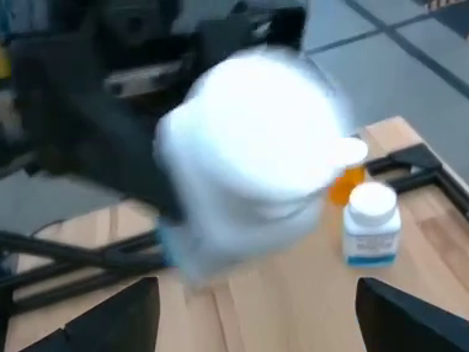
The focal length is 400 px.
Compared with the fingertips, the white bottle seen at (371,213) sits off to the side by 0.115 m right.
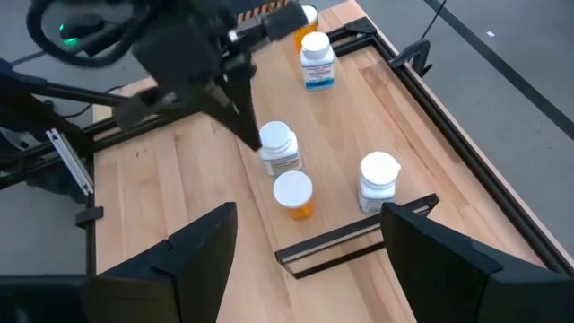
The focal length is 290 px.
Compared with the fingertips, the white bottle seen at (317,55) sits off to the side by 0.036 m right.
